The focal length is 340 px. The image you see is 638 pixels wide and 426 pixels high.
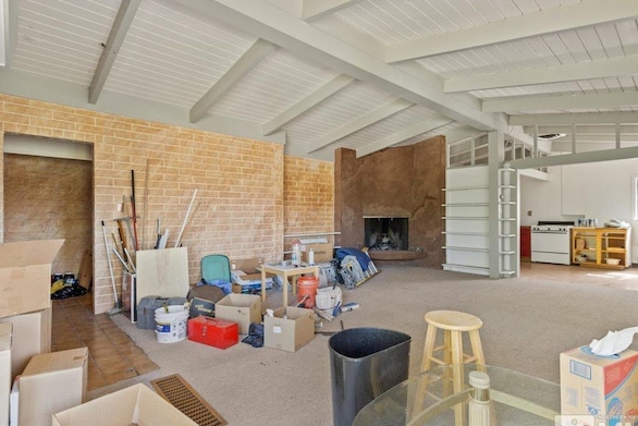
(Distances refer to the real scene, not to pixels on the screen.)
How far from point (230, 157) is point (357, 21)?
3138mm

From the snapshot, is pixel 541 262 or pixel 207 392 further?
pixel 541 262

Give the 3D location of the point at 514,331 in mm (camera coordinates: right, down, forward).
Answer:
(2132, 1295, 3671)

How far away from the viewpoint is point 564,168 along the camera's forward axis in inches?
361

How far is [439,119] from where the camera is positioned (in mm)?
6592

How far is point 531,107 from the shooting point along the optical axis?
5377mm

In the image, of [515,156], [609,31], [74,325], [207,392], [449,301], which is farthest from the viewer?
[515,156]

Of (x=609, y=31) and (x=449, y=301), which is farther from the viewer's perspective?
(x=449, y=301)

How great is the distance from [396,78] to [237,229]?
137 inches

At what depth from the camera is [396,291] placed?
5519 mm

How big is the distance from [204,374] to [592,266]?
30.9ft

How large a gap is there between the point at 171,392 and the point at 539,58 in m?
5.06

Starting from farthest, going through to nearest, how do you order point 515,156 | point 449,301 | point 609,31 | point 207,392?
1. point 515,156
2. point 449,301
3. point 609,31
4. point 207,392

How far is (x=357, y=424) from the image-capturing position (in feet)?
4.48

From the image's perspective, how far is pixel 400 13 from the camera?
10.9ft

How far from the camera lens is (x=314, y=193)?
7.40 metres

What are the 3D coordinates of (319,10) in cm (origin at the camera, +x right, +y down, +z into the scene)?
(0, -181, 302)

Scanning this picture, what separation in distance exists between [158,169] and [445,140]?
5.93 metres

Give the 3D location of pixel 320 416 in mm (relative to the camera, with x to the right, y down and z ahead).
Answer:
(10, 1299, 2144)

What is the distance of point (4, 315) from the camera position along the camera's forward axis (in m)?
1.96

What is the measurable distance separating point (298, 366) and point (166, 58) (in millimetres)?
3746

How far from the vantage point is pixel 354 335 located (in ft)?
6.39
